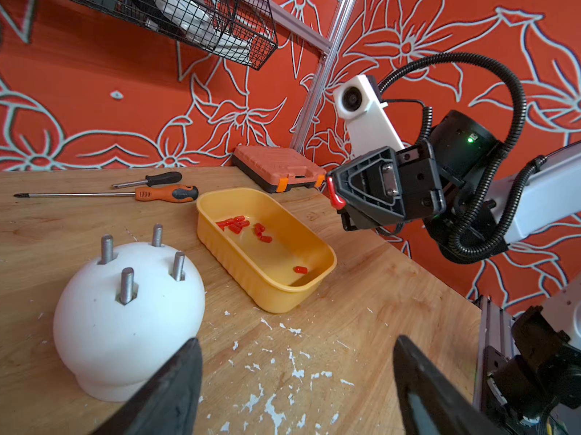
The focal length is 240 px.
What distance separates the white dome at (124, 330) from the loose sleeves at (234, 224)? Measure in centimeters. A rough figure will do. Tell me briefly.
That's roughly 31 cm.

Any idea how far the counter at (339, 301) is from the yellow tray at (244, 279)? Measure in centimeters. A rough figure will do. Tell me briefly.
~18 cm

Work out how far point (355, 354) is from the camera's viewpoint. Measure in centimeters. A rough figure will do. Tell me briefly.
Its depth is about 36 cm.

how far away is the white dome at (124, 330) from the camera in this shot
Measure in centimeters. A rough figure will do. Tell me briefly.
Roughly 19 cm.

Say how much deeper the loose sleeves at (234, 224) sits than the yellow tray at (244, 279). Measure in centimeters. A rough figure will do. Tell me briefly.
13 cm, approximately.

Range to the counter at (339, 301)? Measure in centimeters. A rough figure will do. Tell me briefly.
The counter at (339, 301) sits about 44 cm away.

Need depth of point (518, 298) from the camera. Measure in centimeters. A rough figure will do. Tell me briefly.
Estimated at 60 cm.

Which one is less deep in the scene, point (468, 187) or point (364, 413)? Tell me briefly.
Point (468, 187) is nearer.

